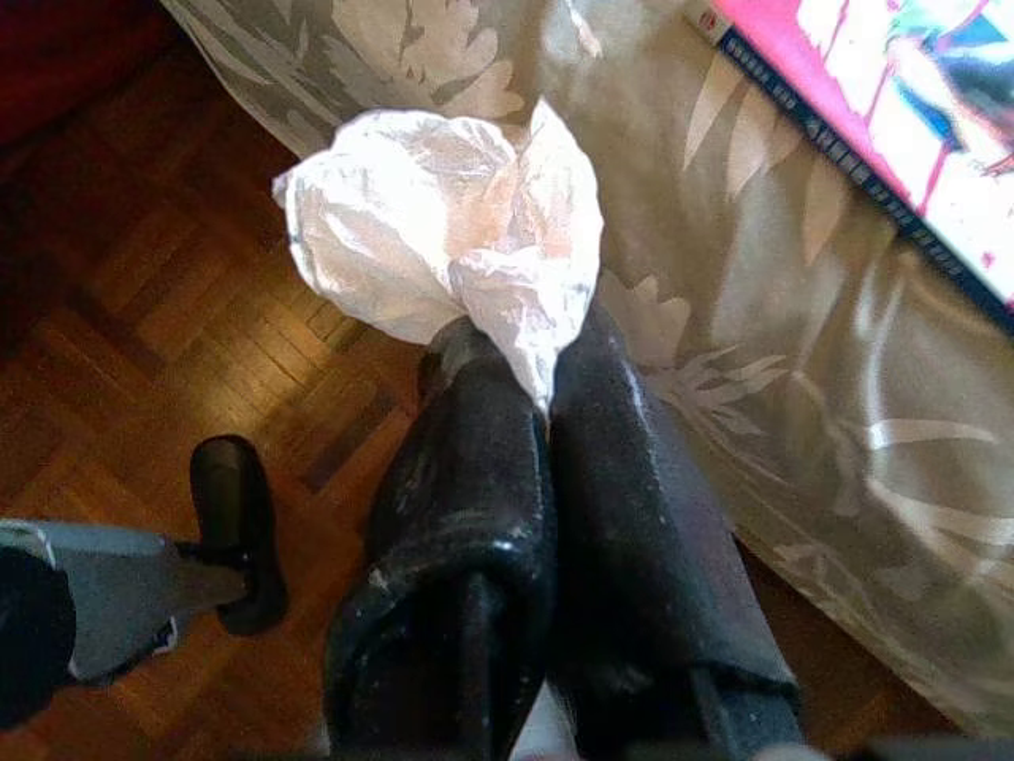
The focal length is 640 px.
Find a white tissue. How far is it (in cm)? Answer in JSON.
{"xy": [420, 257], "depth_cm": 8.6}
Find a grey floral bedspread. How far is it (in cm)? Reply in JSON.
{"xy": [840, 387], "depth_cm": 22.6}
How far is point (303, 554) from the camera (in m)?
0.644
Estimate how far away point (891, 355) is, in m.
0.217
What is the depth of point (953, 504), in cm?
23.1
